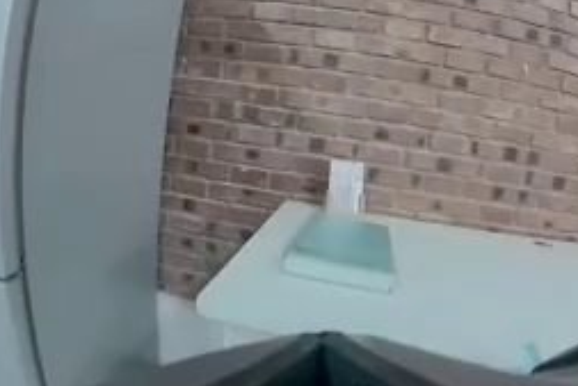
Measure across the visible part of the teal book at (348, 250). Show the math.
Actual size ~ 16.9 cm
Endpoints: (291, 239), (394, 259)
Size in the image = sqrt((394 - 291)**2 + (259 - 239)**2) = 105 px
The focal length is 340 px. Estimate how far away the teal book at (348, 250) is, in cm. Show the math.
Distance from the camera = focal length * actual size / size in the image = 340 * 16.9 / 105 = 54.7 cm
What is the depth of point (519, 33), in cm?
85.9
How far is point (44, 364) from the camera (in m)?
0.491
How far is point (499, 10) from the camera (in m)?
0.855
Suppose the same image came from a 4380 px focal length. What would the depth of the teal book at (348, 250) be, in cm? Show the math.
Distance from the camera = focal length * actual size / size in the image = 4380 * 16.9 / 105 = 705.0 cm
